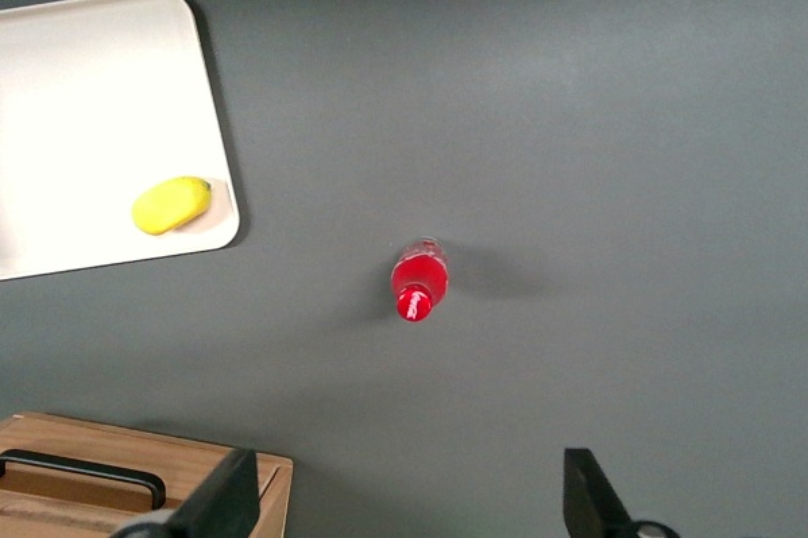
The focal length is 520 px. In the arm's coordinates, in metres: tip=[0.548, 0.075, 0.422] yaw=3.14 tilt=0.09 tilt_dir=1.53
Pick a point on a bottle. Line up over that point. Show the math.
Bottle: at (421, 278)
Where the gripper would land: (429, 266)
Gap right in the picture ≈ -0.006 m
Gap up in the picture ≈ -0.005 m
Picture right, in the arm's axes = (cos(yaw), sin(yaw)) = (cos(3.14), sin(3.14)) = (-1.000, 0.002)
Picture up, in the arm's axes = (-sin(yaw), cos(yaw)) = (-0.002, -1.000)
Move = gap right × picture right + gap up × picture up = -0.006 × (-1.000, 0.002) + (-0.005) × (-0.002, -1.000) = (0.006, 0.005) m
Target = tip + move = (0.548, 0.075) + (0.006, 0.005) = (0.554, 0.080) m
Distance to move = √(0.006² + 0.005²) = 0.008 m
Lined up to begin with (within 0.02 m)? 0.008 < 0.02, so yes
